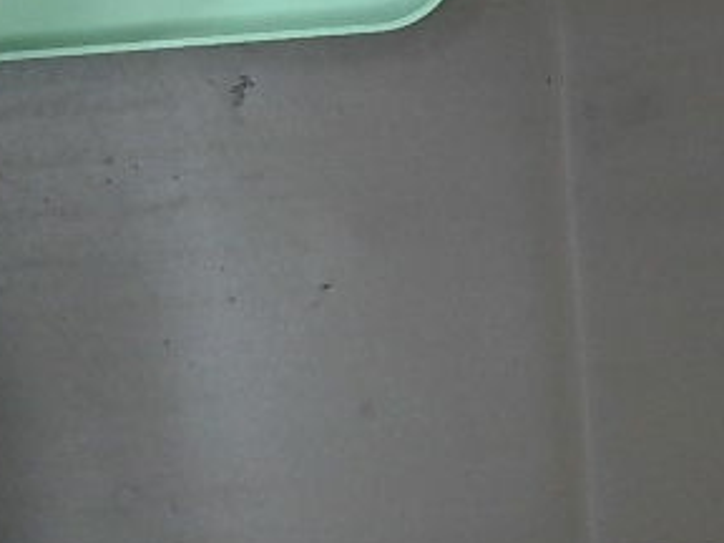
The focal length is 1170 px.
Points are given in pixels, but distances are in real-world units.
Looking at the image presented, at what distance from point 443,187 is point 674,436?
13.6cm

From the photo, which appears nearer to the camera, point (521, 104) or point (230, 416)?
point (521, 104)

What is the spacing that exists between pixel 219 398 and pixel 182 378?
0.054ft

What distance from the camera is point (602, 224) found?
44.1cm

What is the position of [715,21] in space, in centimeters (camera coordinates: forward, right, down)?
(41.6, 13.0, -9.3)

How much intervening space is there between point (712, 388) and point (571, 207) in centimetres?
9.2

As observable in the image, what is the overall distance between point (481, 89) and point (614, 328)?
0.107 m

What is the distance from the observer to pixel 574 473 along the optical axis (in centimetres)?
46.7

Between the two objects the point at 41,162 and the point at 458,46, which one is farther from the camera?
the point at 41,162

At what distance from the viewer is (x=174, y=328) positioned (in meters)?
0.471

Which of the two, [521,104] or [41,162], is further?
[41,162]

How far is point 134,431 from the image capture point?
484 millimetres

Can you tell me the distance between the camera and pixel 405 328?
460 mm

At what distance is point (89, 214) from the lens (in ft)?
1.521

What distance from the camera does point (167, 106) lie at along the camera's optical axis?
0.449 meters

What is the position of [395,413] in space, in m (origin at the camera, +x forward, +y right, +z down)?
(0.470, 0.014, 0.056)

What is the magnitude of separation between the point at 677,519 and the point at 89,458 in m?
0.236

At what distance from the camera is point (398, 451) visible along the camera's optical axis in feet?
1.553

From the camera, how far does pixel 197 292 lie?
46.6 centimetres

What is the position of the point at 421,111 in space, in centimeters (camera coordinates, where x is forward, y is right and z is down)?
(43.8, 2.2, -6.0)

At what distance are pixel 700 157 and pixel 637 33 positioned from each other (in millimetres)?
53
